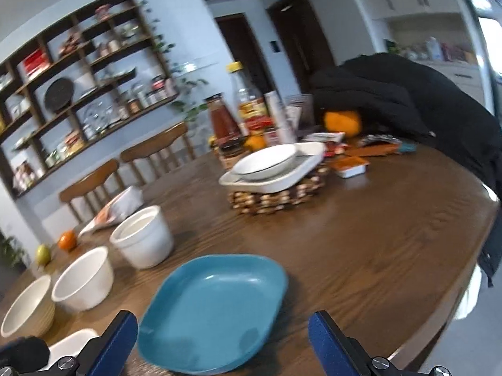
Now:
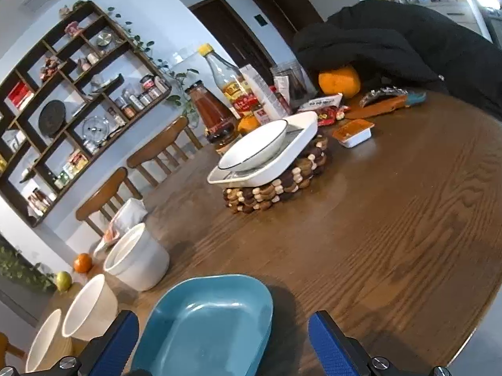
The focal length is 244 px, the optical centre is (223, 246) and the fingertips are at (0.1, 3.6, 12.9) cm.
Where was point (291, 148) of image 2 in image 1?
[300, 169]
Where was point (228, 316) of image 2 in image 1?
[241, 289]
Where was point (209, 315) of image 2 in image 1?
[221, 288]
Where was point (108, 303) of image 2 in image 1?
[105, 276]
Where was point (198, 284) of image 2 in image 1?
[213, 261]
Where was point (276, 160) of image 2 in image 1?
[287, 176]
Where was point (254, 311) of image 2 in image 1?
[264, 286]
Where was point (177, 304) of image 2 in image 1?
[190, 277]
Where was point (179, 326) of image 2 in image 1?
[189, 295]
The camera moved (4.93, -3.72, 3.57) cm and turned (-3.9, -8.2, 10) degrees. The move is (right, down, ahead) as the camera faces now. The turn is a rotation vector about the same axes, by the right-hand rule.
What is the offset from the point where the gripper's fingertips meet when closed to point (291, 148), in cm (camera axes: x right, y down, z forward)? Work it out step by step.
In image 1: (300, 169)
Lens distortion: large, but it has little effect on this depth
Corrected for the turn = (300, 169) rotated by (3.9, 8.2, -10) degrees = (325, 129)
Shift in x = 325 - 291 = 34 px
Pixels from centre = 325 - 223 = 102 px
Depth = (focal length · move right - pixels from centre · move ahead) / shift = (244 · 4.93 - 102 · 3.57) / 34 = (1202.92 - 364.14) / 34 = 838.78 / 34 = 24.7 cm
Right of the camera ≈ 7.5 cm
Down from the camera ≈ -10.8 cm
From the fingertips = (right, down, depth) - fingertips = (7.5, -10.8, 24.7) - (0.1, 3.6, 12.9) = (7.4, -14.4, 11.8) cm
Between the fingers? no
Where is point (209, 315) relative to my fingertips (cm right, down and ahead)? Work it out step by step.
In image 1: (221, 288)
Lens distortion: small
Corrected for the turn = (221, 288) rotated by (3.9, 8.2, -10) degrees = (262, 268)
Shift in x = 262 - 209 = 53 px
Pixels from centre = 262 - 223 = 39 px
Depth = (focal length · move right - pixels from centre · move ahead) / shift = (244 · 4.93 - 39 · 3.57) / 53 = (1202.92 - 139.23) / 53 = 1063.69 / 53 = 20.1 cm
Right of the camera ≈ -1.2 cm
Down from the camera ≈ 5.9 cm
From the fingertips = (right, down, depth) - fingertips = (-1.2, 5.9, 20.1) - (0.1, 3.6, 12.9) = (-1.3, 2.3, 7.2) cm
Between the fingers? no
